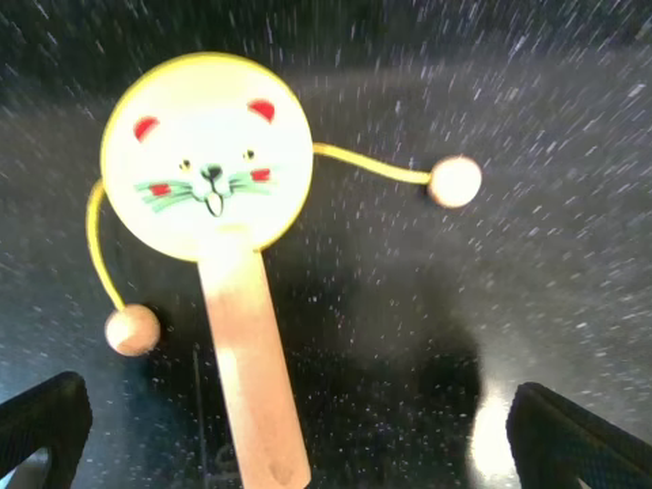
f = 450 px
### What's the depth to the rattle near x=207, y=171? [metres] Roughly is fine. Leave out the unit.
0.09

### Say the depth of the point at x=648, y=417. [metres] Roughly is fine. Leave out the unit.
0.11

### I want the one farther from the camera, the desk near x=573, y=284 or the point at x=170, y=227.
desk near x=573, y=284

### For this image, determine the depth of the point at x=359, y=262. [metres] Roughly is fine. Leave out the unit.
0.11

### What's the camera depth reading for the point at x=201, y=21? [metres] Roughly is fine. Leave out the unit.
0.11

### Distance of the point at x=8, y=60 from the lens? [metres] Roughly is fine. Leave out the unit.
0.11

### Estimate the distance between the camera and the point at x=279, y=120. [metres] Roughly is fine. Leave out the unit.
0.09

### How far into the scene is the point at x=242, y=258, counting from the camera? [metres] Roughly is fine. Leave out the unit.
0.09

